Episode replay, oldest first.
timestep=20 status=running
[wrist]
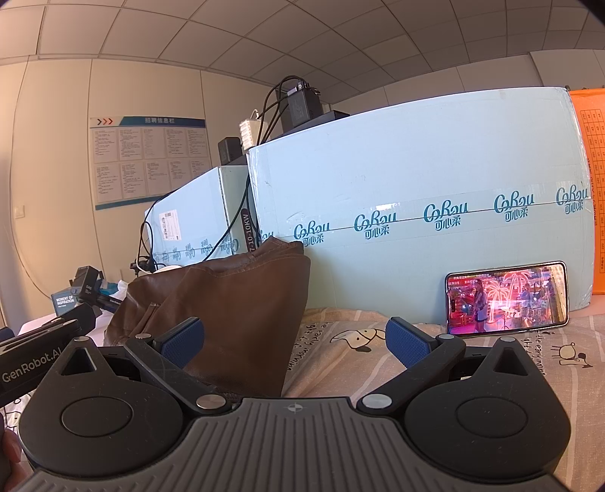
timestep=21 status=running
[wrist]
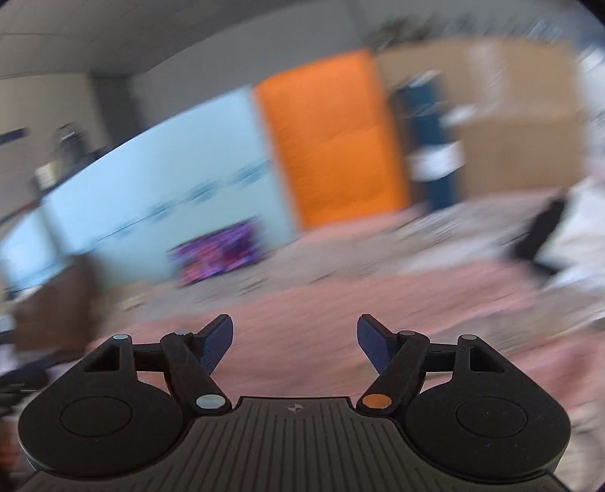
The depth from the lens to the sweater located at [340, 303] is 27.6 centimeters.
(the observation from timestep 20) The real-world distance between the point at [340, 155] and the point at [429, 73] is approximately 397.6 centimeters.
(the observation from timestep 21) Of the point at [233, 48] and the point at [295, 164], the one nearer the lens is the point at [295, 164].
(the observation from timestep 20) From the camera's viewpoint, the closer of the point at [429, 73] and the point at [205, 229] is the point at [205, 229].
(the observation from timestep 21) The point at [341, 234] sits 46.1 centimeters from the camera.
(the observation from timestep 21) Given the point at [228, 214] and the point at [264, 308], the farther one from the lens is the point at [228, 214].
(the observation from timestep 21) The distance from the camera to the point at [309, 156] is 47.0 centimeters.
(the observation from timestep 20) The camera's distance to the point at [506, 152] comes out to 23.4 centimeters.
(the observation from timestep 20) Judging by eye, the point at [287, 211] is 38.4 centimeters from the camera.
